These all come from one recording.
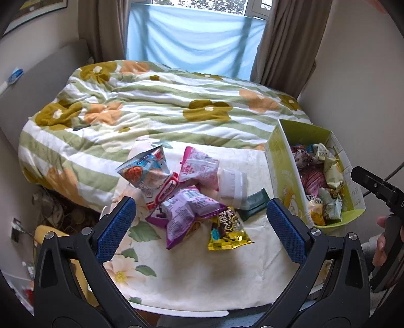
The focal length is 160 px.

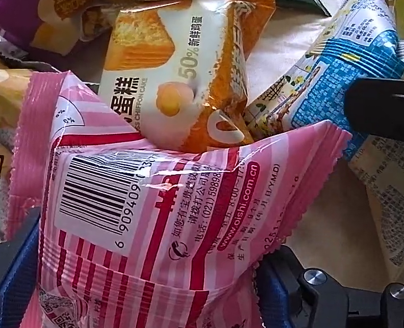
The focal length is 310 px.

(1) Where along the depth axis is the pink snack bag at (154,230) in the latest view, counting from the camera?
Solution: 7.7 cm
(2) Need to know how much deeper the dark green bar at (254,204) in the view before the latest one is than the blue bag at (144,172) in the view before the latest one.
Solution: 5.6 cm
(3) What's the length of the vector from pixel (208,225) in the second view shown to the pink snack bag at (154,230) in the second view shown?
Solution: 1.4 cm
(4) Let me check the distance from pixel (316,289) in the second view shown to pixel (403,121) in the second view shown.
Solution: 5.9 cm
